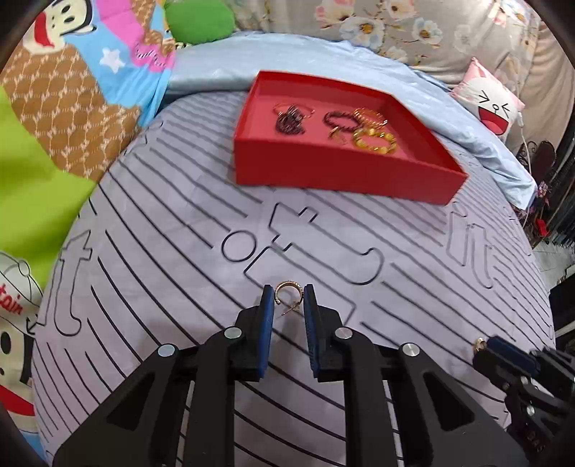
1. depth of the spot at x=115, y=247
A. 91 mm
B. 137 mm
B. 137 mm
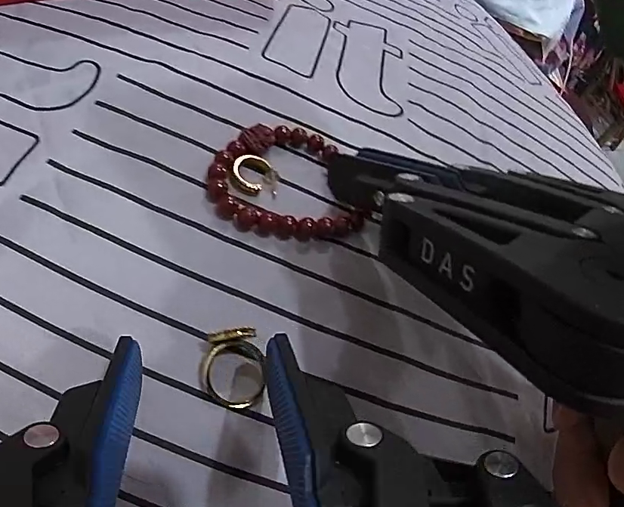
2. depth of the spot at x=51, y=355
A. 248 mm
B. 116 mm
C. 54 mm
B. 116 mm
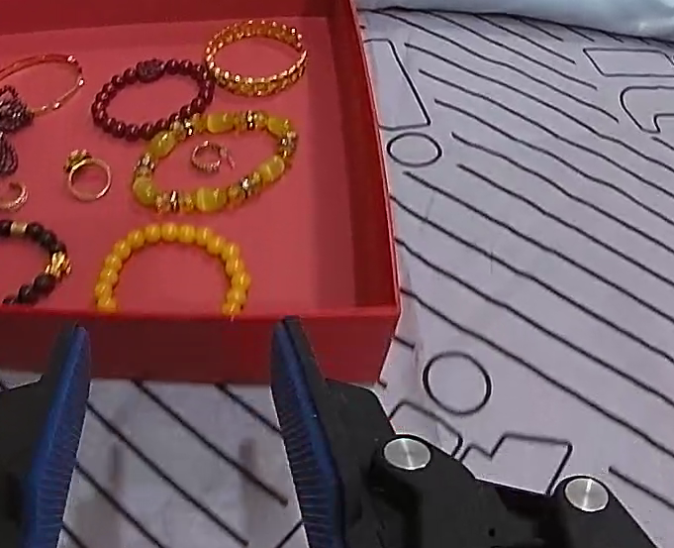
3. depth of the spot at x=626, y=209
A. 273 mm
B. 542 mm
A. 273 mm
